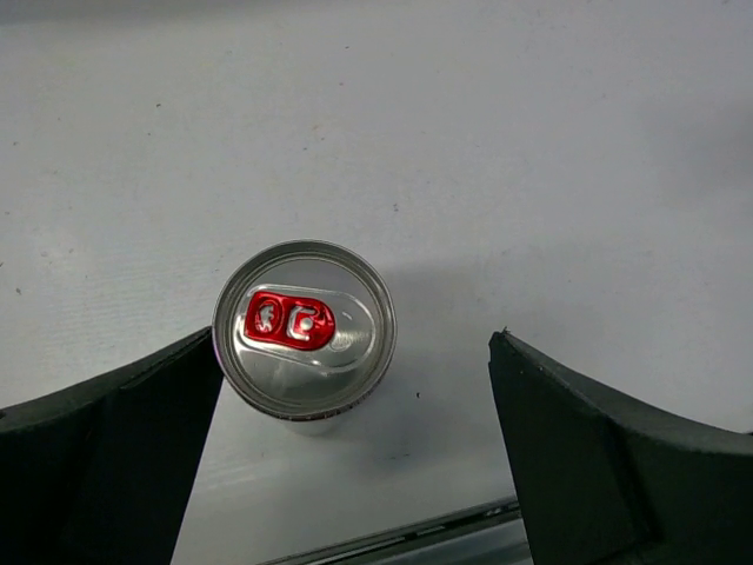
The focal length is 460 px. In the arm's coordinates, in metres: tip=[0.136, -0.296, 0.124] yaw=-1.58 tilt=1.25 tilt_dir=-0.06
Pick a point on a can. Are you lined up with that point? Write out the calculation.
Can: at (304, 326)
Spot straight below the gripper: (356, 340)
Error right in the image ≈ -0.016 m
Error up in the image ≈ -0.001 m
Image right, in the arm's axes = (cos(yaw), sin(yaw)) = (cos(-1.58), sin(-1.58)) = (-0.009, -1.000)
Image up, in the arm's axes = (-sin(yaw), cos(yaw)) = (1.000, -0.009)
Move = error right × image right + error up × image up = -0.016 × (-0.009, -1.000) + (-0.001) × (1.000, -0.009) = (-0.001, 0.016) m
Target = tip + move = (0.136, -0.296) + (-0.001, 0.016) = (0.135, -0.280) m
Distance to move = √((-0.001)² + 0.016²) = 0.016 m
Lined up (within 0.02 m)? 0.016 < 0.02, so yes
